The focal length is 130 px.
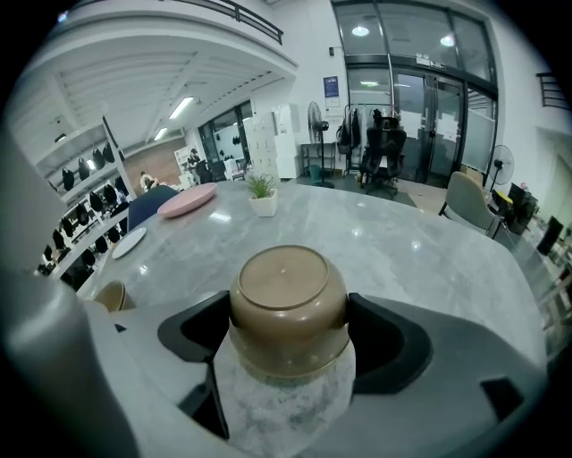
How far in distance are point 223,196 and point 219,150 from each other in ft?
18.267

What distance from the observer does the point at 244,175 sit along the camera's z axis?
12.319 feet

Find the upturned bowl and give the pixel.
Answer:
(288,309)

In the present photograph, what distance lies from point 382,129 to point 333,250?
6.497 ft

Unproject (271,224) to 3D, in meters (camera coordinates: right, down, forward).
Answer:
(-0.032, -0.006, 0.265)

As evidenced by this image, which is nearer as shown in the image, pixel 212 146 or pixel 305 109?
pixel 305 109

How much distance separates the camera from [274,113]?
2.469m

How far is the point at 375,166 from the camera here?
1.583 m

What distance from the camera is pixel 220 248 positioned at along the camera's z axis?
22.8 cm

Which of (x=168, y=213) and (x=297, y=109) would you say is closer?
(x=168, y=213)

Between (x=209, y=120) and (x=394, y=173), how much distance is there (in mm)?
6072

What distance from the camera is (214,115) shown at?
12.021ft

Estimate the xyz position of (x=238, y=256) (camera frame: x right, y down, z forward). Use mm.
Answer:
(-78, 45, 206)

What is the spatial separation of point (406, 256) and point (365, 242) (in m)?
0.065

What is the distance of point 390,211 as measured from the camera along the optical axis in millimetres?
247

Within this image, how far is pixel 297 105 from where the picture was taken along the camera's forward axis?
2.434 meters

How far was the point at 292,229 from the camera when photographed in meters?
0.243

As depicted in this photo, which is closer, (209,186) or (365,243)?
(365,243)
